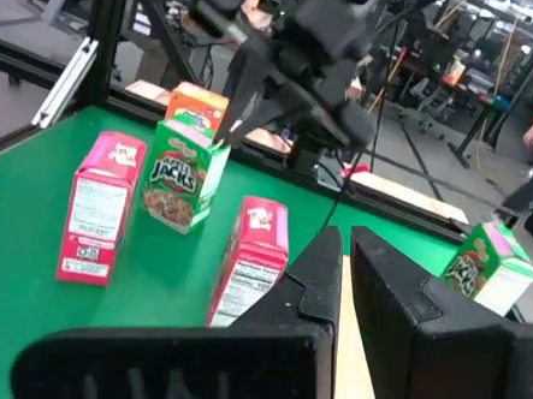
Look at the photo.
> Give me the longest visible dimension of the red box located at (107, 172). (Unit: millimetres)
137 mm
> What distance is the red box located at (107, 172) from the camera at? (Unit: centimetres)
30.6 cm
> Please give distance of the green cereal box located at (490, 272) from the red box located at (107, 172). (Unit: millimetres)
345 mm
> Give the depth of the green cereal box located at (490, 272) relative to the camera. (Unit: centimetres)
36.9 cm
